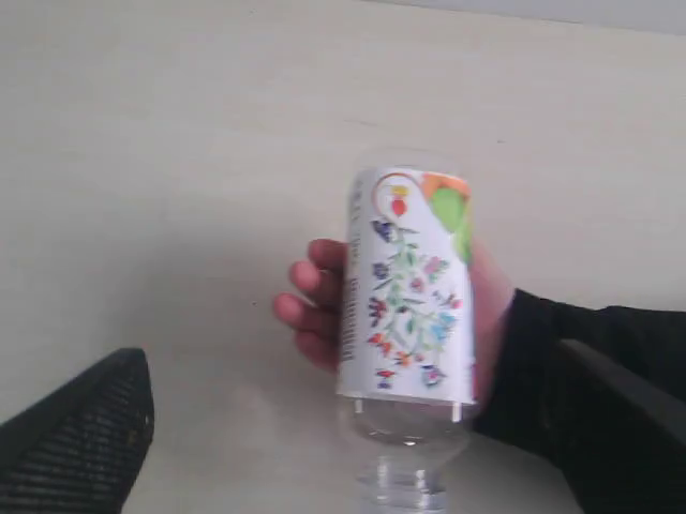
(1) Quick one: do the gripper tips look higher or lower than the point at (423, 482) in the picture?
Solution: higher
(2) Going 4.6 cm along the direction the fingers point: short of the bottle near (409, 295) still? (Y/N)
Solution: Y
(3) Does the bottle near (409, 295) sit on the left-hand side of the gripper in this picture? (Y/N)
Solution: N
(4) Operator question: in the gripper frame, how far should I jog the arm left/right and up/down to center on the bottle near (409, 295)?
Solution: right by 2.8 cm, down by 2.6 cm
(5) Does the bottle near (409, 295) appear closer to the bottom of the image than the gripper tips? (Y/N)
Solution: N
